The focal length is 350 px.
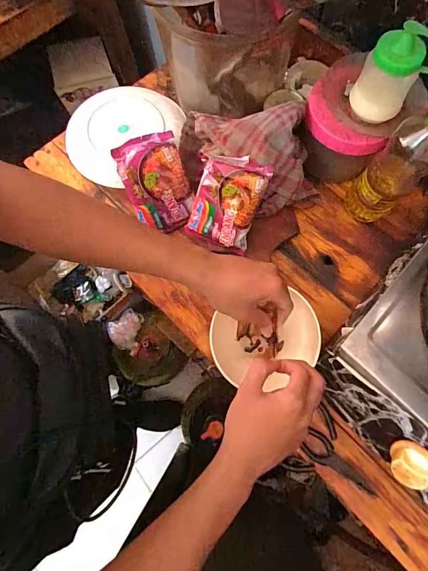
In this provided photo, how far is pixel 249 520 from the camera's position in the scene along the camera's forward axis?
3.666 feet

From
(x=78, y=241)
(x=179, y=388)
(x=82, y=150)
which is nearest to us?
(x=78, y=241)

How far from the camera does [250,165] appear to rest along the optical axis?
0.489 meters

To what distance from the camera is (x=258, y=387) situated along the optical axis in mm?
408

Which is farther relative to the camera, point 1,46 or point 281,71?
point 1,46

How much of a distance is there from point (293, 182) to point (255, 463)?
1.206ft

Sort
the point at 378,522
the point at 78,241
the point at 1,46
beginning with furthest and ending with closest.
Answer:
the point at 1,46 > the point at 378,522 > the point at 78,241

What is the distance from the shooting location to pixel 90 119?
551 mm

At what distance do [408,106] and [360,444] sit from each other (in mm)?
480

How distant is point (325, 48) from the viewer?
20.66 inches

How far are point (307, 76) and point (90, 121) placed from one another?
38.6 centimetres

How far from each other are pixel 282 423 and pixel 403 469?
0.172 metres

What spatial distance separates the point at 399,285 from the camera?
1.452 feet

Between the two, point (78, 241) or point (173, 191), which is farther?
point (173, 191)

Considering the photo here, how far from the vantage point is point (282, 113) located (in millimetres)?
461

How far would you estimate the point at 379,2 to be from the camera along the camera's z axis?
47.6cm

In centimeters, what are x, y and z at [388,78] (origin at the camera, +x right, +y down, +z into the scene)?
(22.2, -26.5, 39.0)

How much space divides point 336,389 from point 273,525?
0.818 metres

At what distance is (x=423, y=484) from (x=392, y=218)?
1.295 ft

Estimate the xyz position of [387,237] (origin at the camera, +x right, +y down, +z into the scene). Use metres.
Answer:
(0.307, -0.090, 0.580)

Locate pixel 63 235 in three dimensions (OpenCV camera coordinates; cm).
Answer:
(-15.8, -5.9, 38.3)

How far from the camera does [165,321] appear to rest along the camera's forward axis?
1133mm

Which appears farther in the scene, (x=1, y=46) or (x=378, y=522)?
(x=1, y=46)
